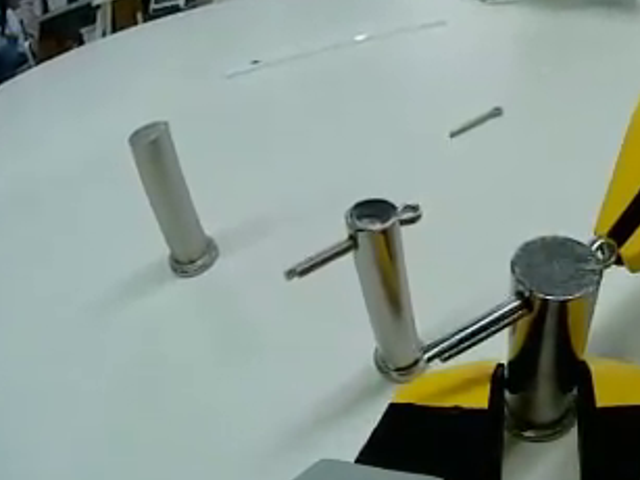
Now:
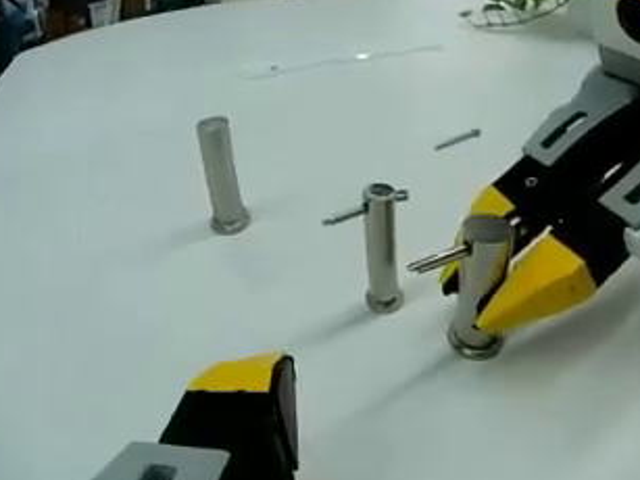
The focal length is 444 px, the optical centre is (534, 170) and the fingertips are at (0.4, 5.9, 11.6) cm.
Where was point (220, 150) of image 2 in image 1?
[163, 164]
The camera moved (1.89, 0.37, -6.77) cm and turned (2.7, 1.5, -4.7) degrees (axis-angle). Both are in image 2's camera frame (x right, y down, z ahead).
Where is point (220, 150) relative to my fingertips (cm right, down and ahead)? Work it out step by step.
In image 1: (163, 164)
Lens distortion: too large to triangulate
Depth by eye: about 19.3 cm
Right of the camera: about -16.7 cm
Down from the camera: about -1.0 cm
From the fingertips = (right, down, depth) - fingertips = (-16.7, -1.0, 19.3) - (0.4, 5.9, 11.6) = (-17.1, -6.9, 7.7) cm
Between the fingers? no
